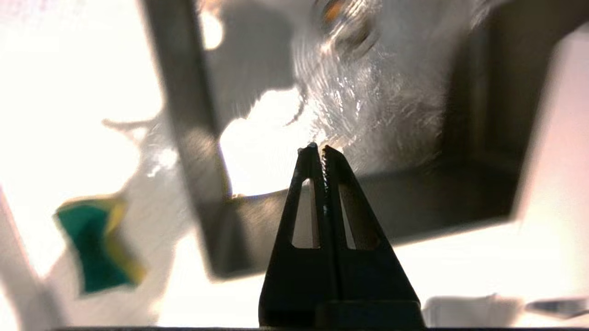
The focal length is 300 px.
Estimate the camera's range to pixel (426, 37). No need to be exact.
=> ~52 cm.
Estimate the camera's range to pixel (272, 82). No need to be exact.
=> ~50 cm.
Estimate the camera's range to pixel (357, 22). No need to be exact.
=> ~50 cm.
